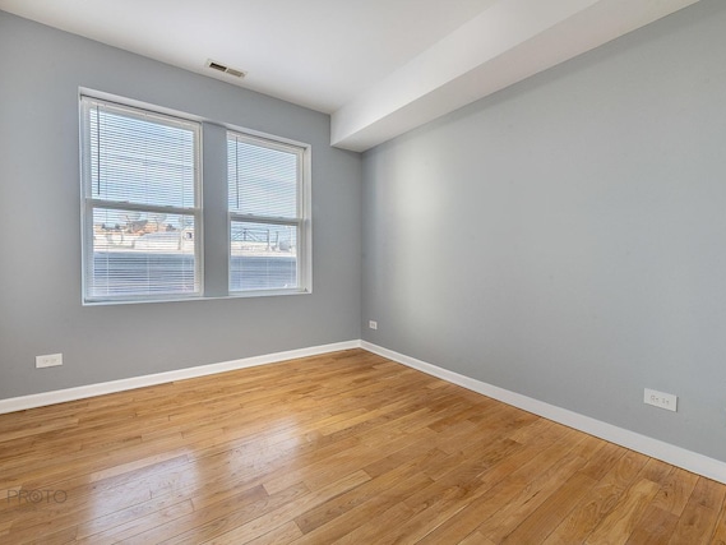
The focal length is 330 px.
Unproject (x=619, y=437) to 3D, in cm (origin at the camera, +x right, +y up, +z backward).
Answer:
(163, -104, -202)

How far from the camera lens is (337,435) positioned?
7.07 ft

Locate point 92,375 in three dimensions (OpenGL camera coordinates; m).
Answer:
(-2.25, -0.86, -2.80)

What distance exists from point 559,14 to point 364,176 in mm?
2676

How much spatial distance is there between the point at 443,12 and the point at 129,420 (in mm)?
3675

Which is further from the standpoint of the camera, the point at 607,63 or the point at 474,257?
the point at 474,257

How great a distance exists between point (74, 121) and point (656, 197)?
4210 mm

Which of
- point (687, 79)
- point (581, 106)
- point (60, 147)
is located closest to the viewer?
point (687, 79)

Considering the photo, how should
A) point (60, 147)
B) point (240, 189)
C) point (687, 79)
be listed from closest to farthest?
point (687, 79)
point (60, 147)
point (240, 189)

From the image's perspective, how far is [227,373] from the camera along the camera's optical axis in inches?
132

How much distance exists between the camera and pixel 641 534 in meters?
1.35

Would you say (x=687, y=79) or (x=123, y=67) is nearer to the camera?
(x=687, y=79)

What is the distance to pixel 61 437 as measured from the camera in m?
2.17

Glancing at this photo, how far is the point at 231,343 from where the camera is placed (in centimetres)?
346

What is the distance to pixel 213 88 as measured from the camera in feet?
10.8

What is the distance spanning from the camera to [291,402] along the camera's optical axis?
2.67 metres

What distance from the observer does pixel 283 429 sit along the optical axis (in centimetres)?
224

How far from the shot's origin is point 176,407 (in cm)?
258

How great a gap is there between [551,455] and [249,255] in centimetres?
323

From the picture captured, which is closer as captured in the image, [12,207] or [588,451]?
[588,451]

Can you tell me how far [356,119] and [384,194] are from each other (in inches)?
34.9

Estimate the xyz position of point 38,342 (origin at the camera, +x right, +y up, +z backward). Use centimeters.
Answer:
(-251, -55, -262)

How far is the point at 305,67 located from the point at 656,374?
11.8ft
